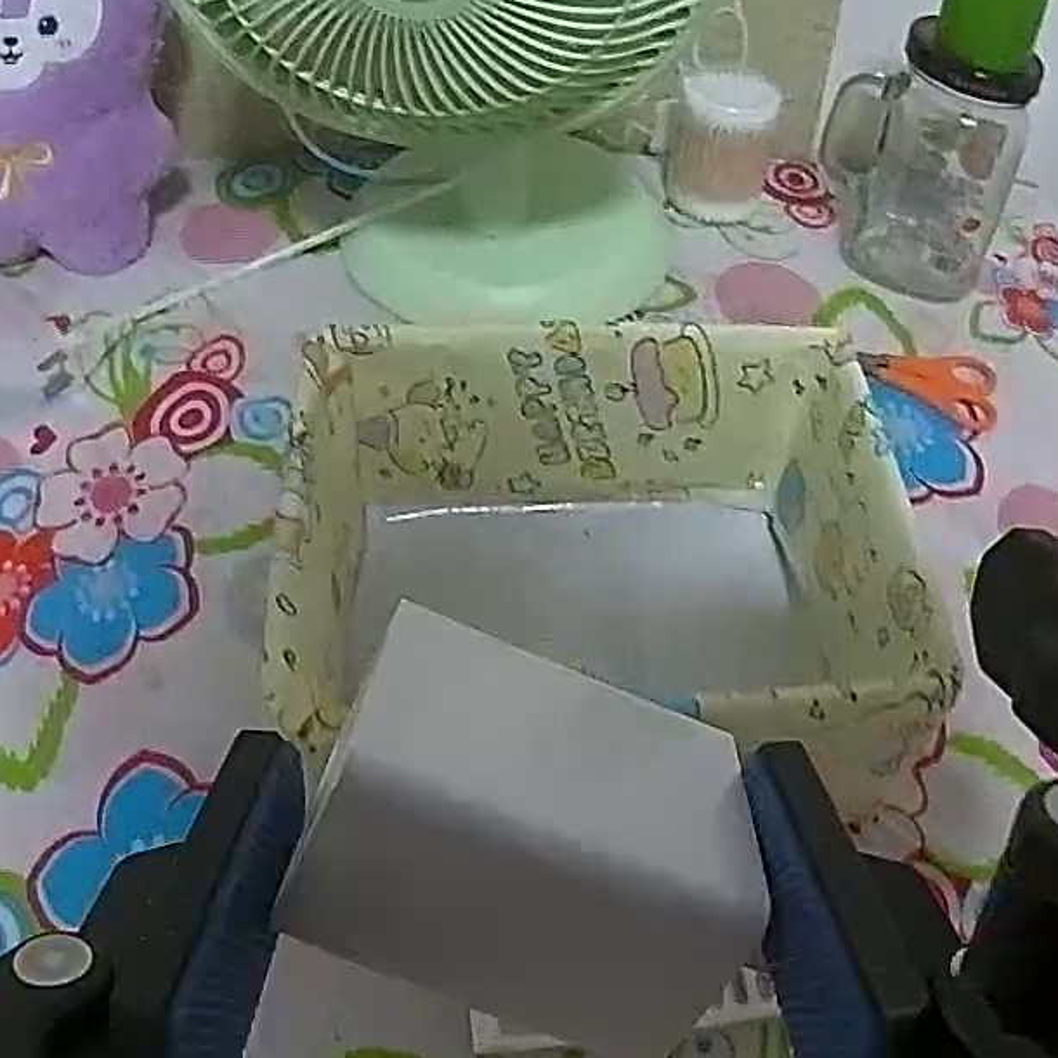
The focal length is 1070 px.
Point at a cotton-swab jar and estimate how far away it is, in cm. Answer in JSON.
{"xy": [724, 118], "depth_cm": 54.0}
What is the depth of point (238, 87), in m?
0.591
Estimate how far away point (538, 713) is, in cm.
11.3
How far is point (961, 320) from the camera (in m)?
0.542
